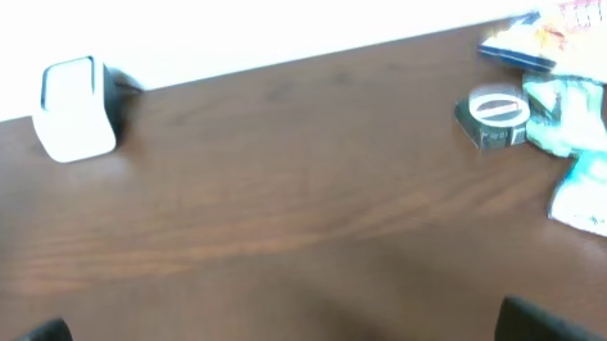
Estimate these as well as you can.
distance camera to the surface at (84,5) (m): 0.541
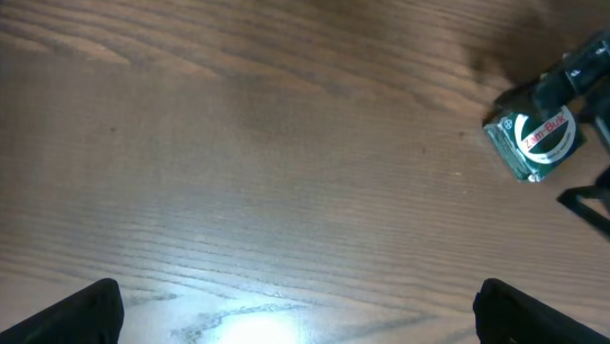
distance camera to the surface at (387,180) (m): 0.321
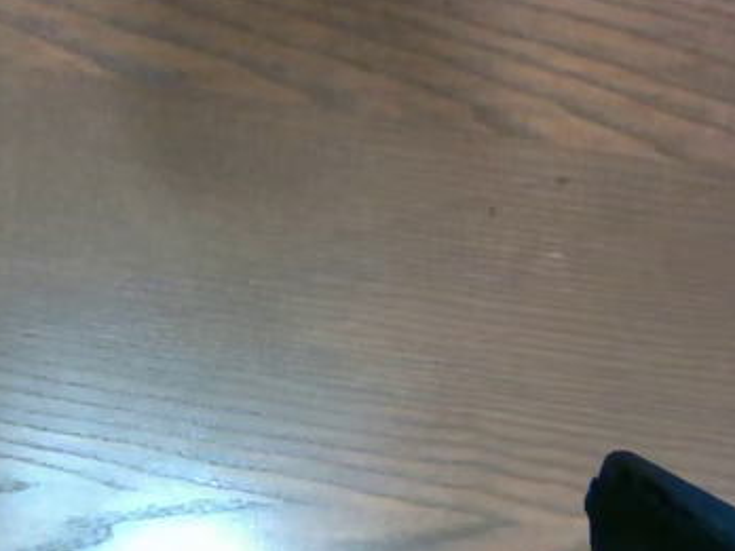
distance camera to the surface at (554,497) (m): 0.349
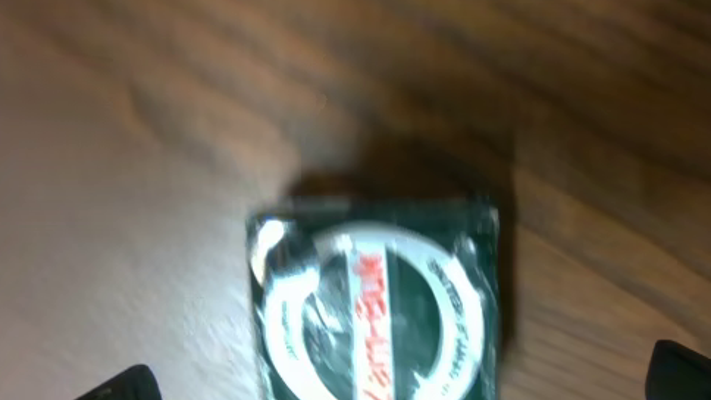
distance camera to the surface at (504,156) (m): 0.131
